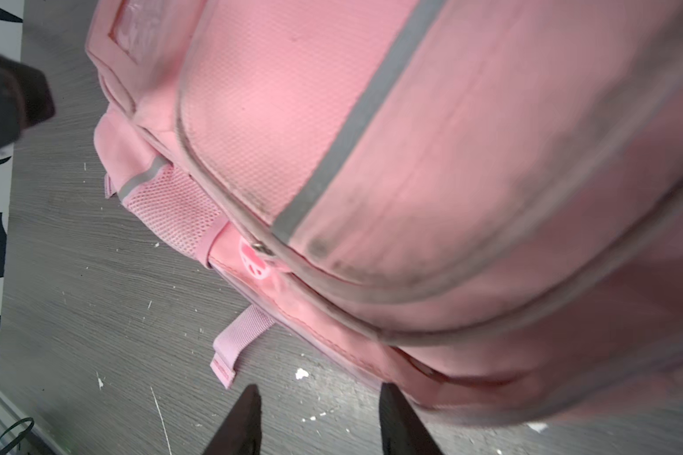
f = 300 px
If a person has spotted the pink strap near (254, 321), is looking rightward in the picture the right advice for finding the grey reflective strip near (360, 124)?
yes
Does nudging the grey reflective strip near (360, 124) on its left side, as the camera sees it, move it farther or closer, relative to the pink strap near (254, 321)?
farther
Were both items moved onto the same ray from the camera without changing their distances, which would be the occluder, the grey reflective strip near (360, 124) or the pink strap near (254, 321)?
the grey reflective strip
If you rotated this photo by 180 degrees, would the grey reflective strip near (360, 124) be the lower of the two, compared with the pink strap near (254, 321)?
yes
